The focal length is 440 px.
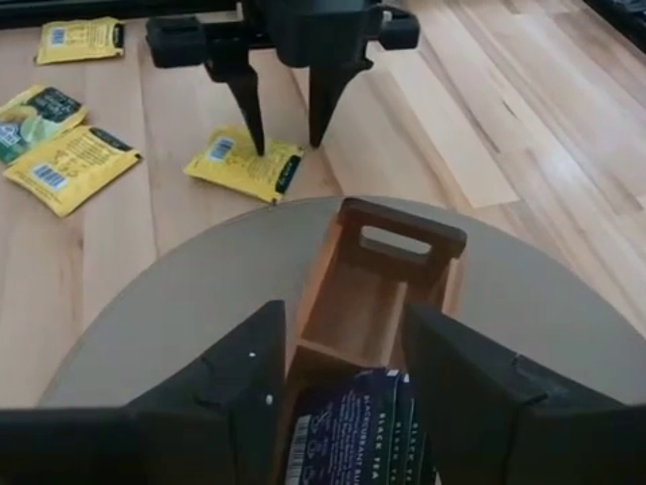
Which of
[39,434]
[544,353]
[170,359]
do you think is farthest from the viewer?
[544,353]

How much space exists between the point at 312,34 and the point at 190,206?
0.150 meters

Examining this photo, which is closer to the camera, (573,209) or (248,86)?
(248,86)

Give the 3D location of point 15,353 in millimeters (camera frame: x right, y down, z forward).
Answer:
(-175, 63, 240)

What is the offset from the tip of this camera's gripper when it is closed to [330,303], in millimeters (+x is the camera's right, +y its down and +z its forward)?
(-3, 18, 154)

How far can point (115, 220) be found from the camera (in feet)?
0.977

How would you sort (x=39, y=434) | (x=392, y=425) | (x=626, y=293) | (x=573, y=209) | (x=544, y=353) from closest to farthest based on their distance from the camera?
(x=39, y=434)
(x=392, y=425)
(x=544, y=353)
(x=626, y=293)
(x=573, y=209)

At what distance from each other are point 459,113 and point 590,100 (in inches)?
5.50

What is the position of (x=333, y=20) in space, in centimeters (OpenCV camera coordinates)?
(0.5, -11.1, 21.8)

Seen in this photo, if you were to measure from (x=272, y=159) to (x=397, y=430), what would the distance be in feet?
0.747

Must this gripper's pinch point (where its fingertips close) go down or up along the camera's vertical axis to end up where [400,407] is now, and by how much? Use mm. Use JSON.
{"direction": "down", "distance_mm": 45}

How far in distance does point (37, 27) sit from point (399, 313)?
0.440 metres

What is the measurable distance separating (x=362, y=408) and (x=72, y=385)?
163 millimetres

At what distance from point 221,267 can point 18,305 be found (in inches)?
4.86

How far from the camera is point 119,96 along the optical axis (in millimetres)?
371

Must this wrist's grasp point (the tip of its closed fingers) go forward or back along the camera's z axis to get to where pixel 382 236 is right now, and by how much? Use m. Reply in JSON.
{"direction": "forward", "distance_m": 0.151}

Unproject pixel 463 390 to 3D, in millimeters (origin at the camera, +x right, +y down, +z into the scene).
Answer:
(24, 25, 76)

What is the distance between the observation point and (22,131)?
328 mm

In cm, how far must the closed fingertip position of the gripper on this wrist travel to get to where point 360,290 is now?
16.4

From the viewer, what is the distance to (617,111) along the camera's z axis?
1.381 ft

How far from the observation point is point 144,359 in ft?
0.802

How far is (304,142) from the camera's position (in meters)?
0.359

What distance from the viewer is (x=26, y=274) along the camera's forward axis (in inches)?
10.57

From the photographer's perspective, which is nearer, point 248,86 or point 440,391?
point 440,391

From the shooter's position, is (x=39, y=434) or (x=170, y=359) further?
(x=170, y=359)

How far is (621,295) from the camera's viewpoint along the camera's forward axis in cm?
30.2

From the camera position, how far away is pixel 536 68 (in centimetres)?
45.0
